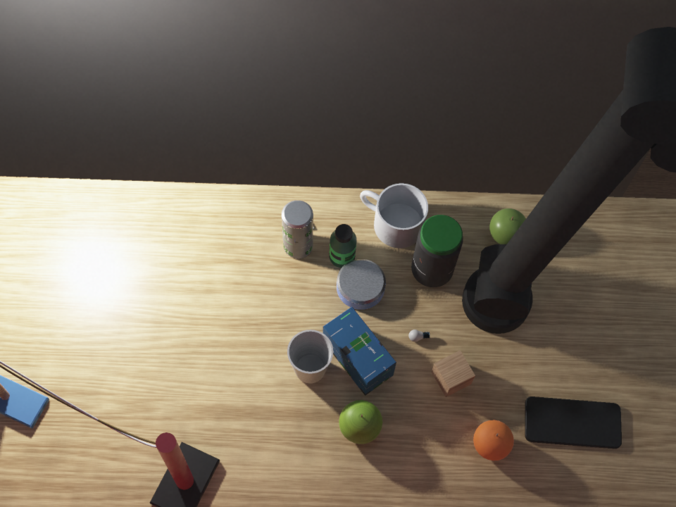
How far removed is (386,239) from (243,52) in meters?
0.475

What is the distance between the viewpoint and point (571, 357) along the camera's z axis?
1.839 meters

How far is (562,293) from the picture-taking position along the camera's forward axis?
188.7 centimetres

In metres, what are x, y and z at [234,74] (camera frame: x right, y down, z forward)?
(-0.206, -0.356, 2.121)

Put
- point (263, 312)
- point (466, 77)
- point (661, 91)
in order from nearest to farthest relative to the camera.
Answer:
point (661, 91)
point (263, 312)
point (466, 77)

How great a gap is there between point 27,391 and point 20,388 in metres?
0.014

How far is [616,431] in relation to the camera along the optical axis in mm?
1779

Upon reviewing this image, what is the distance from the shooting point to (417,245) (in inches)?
70.37

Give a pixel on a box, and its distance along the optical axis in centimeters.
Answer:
(359, 351), 175.6 centimeters

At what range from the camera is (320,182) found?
253.3 cm

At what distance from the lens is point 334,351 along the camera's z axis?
1.807 meters

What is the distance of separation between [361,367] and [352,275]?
18.3 cm

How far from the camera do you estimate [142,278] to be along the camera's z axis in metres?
1.878

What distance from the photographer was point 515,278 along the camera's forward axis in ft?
5.535

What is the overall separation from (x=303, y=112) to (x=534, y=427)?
2.788ft

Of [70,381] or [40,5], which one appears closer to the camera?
[70,381]

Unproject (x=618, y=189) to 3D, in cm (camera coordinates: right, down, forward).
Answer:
(66.5, -15.1, 252.9)

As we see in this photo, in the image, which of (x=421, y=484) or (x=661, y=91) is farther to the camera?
(x=421, y=484)

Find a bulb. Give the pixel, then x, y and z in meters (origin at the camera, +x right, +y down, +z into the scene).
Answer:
(418, 335), at (0.138, 0.140, 1.827)
